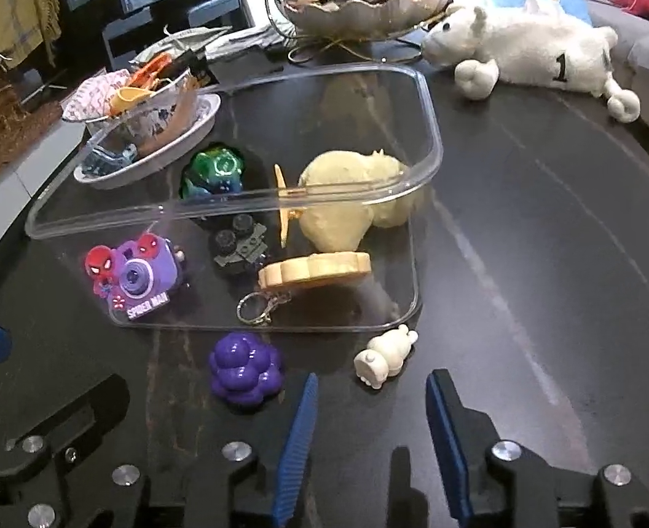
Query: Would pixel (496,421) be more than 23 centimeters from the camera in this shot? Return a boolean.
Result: False
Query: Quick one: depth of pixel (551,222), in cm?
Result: Roughly 23.4 centimeters
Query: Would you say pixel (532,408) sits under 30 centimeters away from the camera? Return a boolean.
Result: True
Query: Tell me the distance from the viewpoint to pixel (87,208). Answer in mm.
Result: Roughly 236 millimeters
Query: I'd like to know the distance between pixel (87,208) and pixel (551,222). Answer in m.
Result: Roughly 0.336 meters
